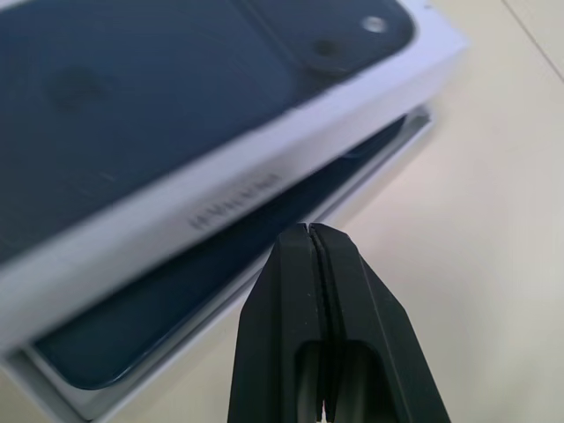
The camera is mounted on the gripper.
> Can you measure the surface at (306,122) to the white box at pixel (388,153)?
6.2 cm
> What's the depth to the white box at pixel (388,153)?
14.6 cm
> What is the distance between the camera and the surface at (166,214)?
8.9 cm
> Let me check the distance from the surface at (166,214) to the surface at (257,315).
4.0 cm
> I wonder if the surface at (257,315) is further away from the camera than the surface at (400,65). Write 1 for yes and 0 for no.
0
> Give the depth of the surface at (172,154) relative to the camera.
8.8 cm
